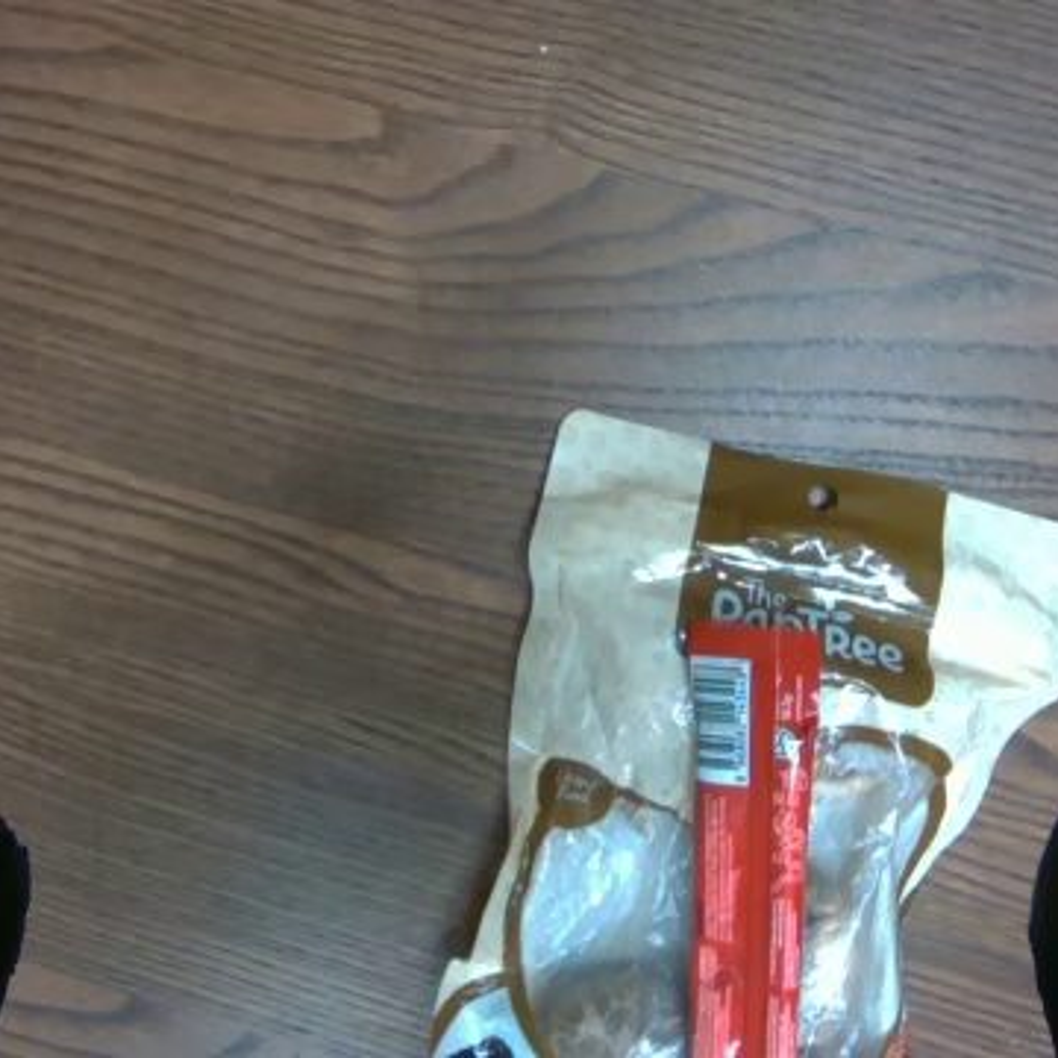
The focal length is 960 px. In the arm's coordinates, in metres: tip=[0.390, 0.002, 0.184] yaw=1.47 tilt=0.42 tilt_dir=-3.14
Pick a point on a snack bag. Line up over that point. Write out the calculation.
Snack bag: at (697, 539)
Spot straight below the gripper: (539, 624)
Error right in the picture ≈ 0.044 m
Error up in the picture ≈ 0.026 m
Picture right, in the arm's axes = (cos(yaw), sin(yaw)) = (cos(1.47), sin(1.47)) = (0.101, 0.995)
Picture up, in the arm's axes = (-sin(yaw), cos(yaw)) = (-0.995, 0.101)
Move = error right × picture right + error up × picture up = 0.044 × (0.101, 0.995) + 0.026 × (-0.995, 0.101) = (-0.021, 0.046) m
New position = tip + move = (0.390, 0.002) + (-0.021, 0.046) = (0.369, 0.048) m
Length of the move = √((-0.021)² + 0.046²) = 0.051 m
Lined up already (within 0.02 m)? 0.051 ≥ 0.02, so no
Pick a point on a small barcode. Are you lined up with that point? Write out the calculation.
Small barcode: at (718, 674)
Spot straight below the gripper: (539, 624)
Error right in the picture ≈ 0.047 m
Error up in the picture ≈ -0.009 m
Picture right, in the arm's axes = (cos(yaw), sin(yaw)) = (cos(1.47), sin(1.47)) = (0.101, 0.995)
Picture up, in the arm's axes = (-sin(yaw), cos(yaw)) = (-0.995, 0.101)
Move = error right × picture right + error up × picture up = 0.047 × (0.101, 0.995) + (-0.009) × (-0.995, 0.101) = (0.014, 0.046) m
New position = tip + move = (0.390, 0.002) + (0.014, 0.046) = (0.404, 0.048) m
Length of the move = √(0.014² + 0.046²) = 0.048 m
Lined up (within 0.02 m)? 0.048 ≥ 0.02, so no
